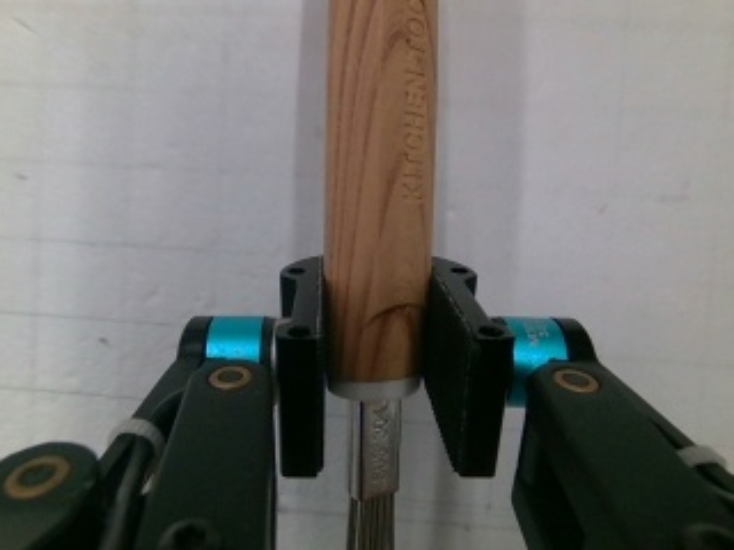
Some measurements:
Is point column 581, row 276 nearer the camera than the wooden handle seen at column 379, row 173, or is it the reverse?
The wooden handle seen at column 379, row 173 is nearer the lens.
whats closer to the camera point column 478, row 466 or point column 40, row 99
Point column 478, row 466 sits closer.
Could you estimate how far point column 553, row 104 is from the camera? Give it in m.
About 0.128 metres from the camera.
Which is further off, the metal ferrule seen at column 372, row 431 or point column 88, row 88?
Probably point column 88, row 88.
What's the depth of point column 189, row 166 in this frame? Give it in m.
That's 0.126 metres.
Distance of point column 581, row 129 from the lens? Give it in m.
Looks like 0.129 metres.
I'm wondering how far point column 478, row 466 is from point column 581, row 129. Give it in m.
0.090 metres or so.
